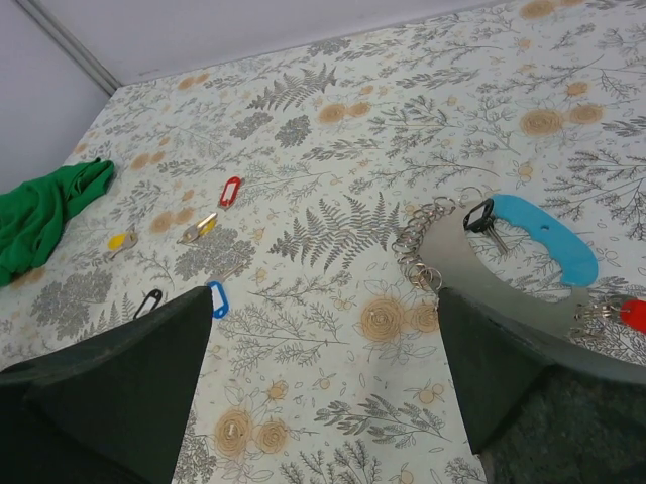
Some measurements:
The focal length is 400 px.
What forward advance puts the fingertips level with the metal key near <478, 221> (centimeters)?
17.0 cm forward.
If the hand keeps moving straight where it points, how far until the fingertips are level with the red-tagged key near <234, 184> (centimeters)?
Estimated 33.2 cm.
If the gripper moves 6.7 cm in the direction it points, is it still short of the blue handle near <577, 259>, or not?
Yep
